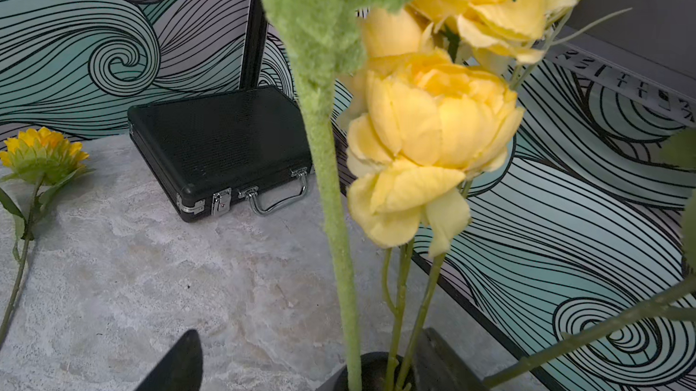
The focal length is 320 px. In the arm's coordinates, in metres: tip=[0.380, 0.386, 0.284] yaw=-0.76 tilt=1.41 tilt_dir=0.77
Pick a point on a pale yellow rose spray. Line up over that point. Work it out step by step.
Pale yellow rose spray: at (429, 143)
Going straight down, the gripper lands: below the image
Error right in the image: about 0.024 m
Error up in the image: about 0.036 m
Image right, in the arm's axes = (cos(yaw), sin(yaw)) = (cos(-0.76), sin(-0.76)) = (0.725, -0.689)
Image up, in the arm's axes = (-sin(yaw), cos(yaw)) = (0.689, 0.725)
Move = error right * image right + error up * image up = 0.024 * (0.725, -0.689) + 0.036 * (0.689, 0.725) = (0.042, 0.010) m
Target = tip + move = (0.380, 0.386) + (0.042, 0.010) = (0.422, 0.396) m
Length of the move = sqrt(0.042^2 + 0.010^2) = 0.043 m
Lined up before moving (within 0.02 m)? 0.043 >= 0.02, so no
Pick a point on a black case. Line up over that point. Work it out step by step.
Black case: at (224, 152)
Going straight down, the gripper lands: below the image
Error right in the image: about -0.071 m
Error up in the image: about 0.367 m
Image right, in the arm's axes = (cos(yaw), sin(yaw)) = (cos(-0.76), sin(-0.76)) = (0.725, -0.689)
Image up, in the arm's axes = (-sin(yaw), cos(yaw)) = (0.689, 0.725)
Move = error right * image right + error up * image up = -0.071 * (0.725, -0.689) + 0.367 * (0.689, 0.725) = (0.201, 0.315) m
Target = tip + move = (0.380, 0.386) + (0.201, 0.315) = (0.581, 0.701) m
Length of the move = sqrt(0.201^2 + 0.315^2) = 0.374 m
Lined up before moving (within 0.02 m)? 0.374 >= 0.02, so no
